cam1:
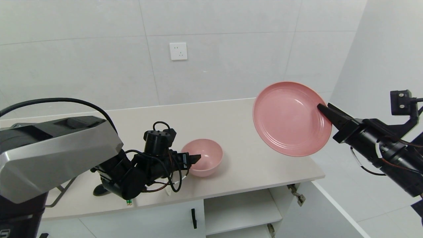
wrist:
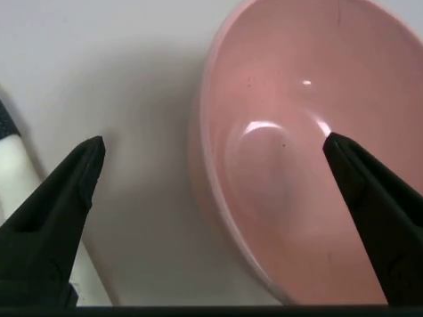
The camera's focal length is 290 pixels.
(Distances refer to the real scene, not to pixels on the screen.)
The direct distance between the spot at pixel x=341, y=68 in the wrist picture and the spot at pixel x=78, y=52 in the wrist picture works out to 14.6 cm.
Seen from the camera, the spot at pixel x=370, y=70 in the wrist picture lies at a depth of 16.3 cm.
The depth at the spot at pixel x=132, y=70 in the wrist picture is 16.5 cm.
